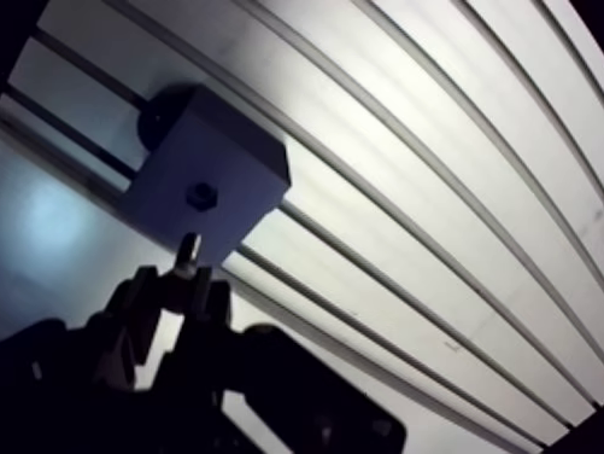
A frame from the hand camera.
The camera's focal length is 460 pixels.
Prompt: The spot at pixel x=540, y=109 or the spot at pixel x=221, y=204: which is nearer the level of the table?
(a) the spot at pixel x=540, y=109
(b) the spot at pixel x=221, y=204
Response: (a)

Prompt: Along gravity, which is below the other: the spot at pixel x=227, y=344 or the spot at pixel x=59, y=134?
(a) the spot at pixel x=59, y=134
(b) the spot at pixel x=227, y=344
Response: (a)

